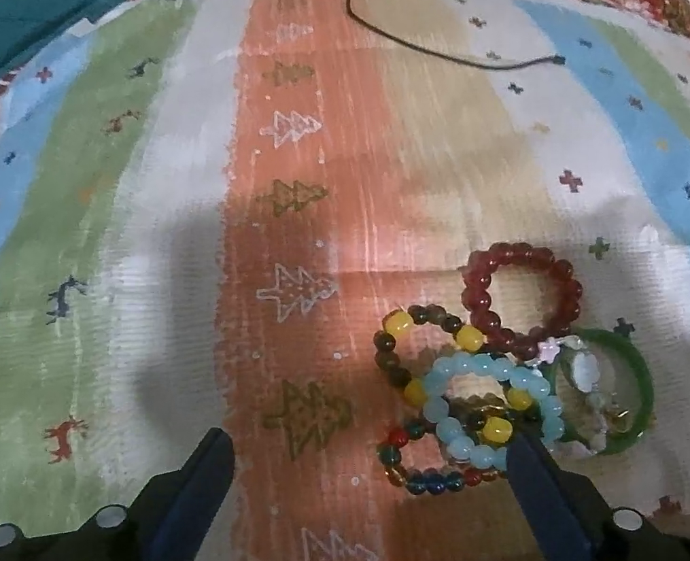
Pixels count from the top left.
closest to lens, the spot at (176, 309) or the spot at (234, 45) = the spot at (176, 309)
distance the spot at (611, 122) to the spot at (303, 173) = 27.6 centimetres
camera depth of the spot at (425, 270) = 22.5 centimetres
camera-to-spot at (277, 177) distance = 25.3 centimetres
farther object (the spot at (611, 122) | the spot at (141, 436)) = the spot at (611, 122)
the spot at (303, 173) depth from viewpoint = 25.5 centimetres
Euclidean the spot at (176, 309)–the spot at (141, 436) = 6.8 centimetres
